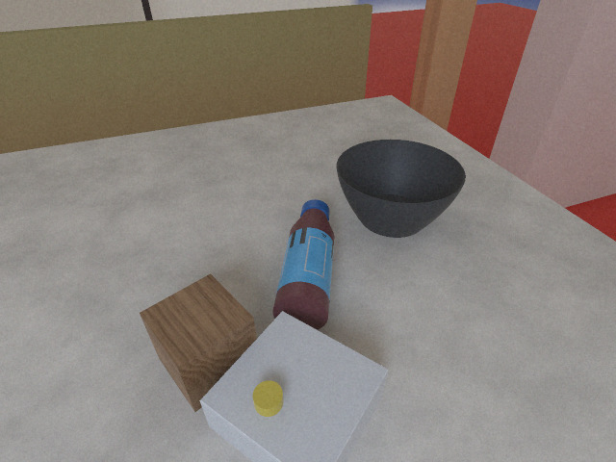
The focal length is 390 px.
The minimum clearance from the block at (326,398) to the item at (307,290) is 0.8 cm.
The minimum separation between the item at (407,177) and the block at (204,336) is 15.7 cm.
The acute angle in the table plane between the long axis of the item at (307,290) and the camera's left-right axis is 84 deg.
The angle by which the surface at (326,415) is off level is 0 deg.
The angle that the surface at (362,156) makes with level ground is 72 deg.
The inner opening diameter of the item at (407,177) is 12.8 cm.
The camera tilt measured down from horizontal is 39 deg.
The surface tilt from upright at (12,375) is 90 deg.
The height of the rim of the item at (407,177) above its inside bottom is 5.9 cm.
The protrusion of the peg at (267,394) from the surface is 0.9 cm.
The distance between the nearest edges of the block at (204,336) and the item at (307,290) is 2.7 cm.
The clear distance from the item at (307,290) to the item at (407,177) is 2.0 cm.
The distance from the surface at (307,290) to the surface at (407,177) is 22.8 cm.
